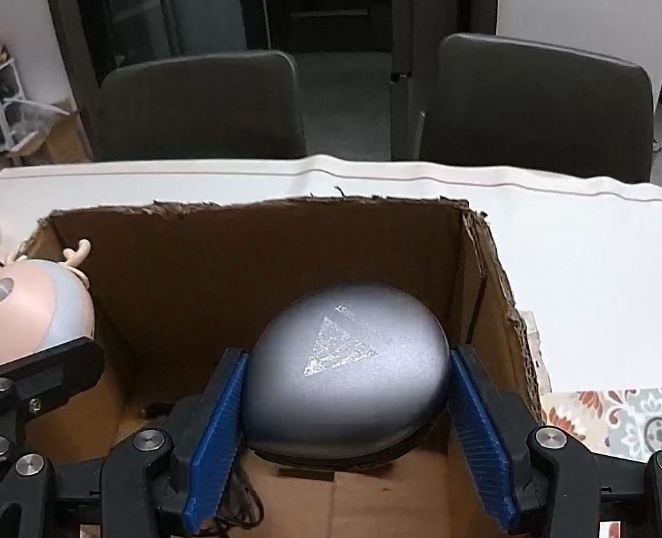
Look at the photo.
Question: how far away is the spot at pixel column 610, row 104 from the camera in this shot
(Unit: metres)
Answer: Maybe 0.519 m.

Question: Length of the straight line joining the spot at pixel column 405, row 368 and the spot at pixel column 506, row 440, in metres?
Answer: Roughly 0.030 m in a straight line.

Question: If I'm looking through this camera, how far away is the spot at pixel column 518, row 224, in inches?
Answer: About 15.5 in.

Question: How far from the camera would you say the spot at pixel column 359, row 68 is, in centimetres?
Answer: It's 271.7 cm away.

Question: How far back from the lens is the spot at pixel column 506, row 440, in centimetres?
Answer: 7.3 cm, roughly.

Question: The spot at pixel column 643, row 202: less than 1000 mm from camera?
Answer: Yes.

